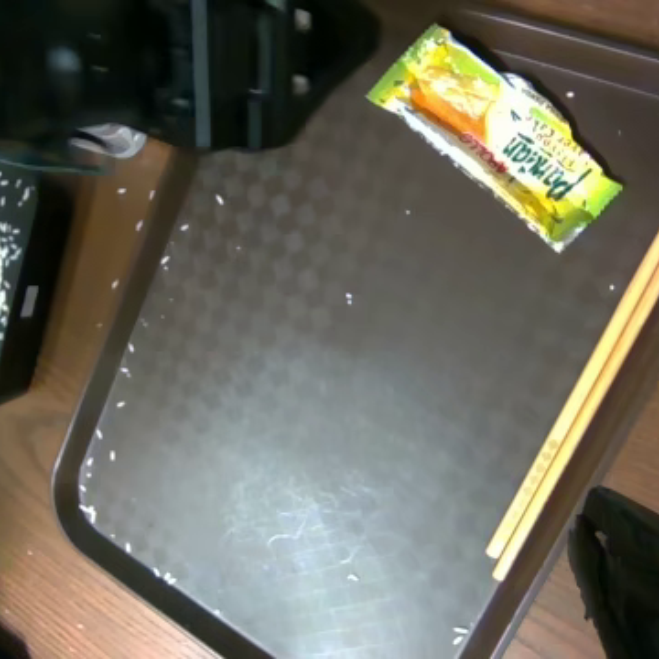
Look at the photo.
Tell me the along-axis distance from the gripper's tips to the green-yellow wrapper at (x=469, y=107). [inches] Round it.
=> About 11 inches, forward only.
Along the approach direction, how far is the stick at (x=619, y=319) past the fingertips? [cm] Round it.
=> About 21 centimetres, forward only.
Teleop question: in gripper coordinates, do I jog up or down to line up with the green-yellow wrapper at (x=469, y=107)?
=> Move the gripper up.
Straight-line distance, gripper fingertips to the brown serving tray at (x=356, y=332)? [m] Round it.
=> I estimate 0.26 metres.
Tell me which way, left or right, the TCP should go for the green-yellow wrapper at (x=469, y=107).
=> Right, that's it.
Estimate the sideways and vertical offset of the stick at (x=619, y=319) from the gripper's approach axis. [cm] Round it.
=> It's 18 centimetres right and 5 centimetres down.
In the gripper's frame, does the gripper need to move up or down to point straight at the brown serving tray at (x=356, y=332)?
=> It's down in the gripper's frame.
